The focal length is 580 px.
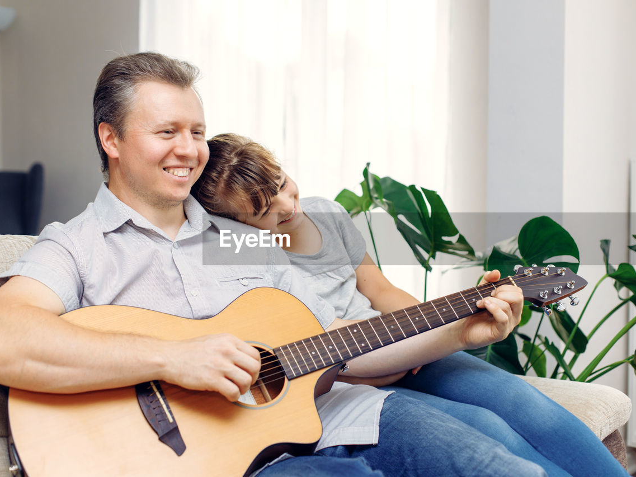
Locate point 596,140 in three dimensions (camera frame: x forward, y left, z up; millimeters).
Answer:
(2065, -992, 349)

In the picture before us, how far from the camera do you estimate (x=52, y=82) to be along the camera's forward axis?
3609 millimetres

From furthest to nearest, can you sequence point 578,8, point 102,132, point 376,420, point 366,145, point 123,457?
point 366,145
point 578,8
point 102,132
point 376,420
point 123,457

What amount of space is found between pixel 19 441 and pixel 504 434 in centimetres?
82

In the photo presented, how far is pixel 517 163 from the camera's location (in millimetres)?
1997

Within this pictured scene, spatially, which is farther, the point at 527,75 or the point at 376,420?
the point at 527,75

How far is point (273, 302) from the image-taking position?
1.13 meters

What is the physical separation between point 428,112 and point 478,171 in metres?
0.36

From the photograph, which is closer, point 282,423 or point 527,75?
point 282,423

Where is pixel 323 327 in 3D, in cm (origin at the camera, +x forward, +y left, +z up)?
(114, -1, -18)

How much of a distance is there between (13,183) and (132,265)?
8.79 ft

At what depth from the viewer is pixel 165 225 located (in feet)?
4.11

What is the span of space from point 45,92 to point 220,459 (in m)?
3.46

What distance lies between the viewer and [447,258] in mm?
2569

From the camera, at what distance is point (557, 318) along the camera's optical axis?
164 cm

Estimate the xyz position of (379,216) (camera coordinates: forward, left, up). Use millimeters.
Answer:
(2510, -268, 95)

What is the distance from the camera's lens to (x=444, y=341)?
47.8 inches

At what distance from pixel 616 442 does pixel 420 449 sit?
670mm

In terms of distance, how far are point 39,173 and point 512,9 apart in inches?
106

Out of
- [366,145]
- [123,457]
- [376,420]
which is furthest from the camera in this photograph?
[366,145]

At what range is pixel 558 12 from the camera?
1.90 m

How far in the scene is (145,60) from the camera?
3.98 feet

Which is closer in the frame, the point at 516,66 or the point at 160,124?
the point at 160,124
